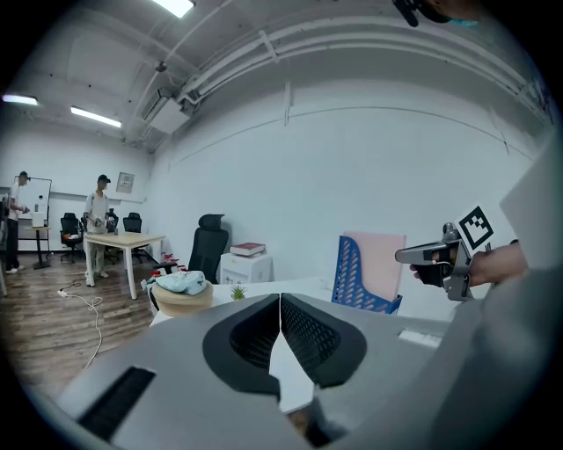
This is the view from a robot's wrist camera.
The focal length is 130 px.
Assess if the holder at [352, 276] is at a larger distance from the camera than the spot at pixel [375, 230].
no

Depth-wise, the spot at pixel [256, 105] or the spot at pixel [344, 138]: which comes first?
The spot at pixel [344, 138] is closer.

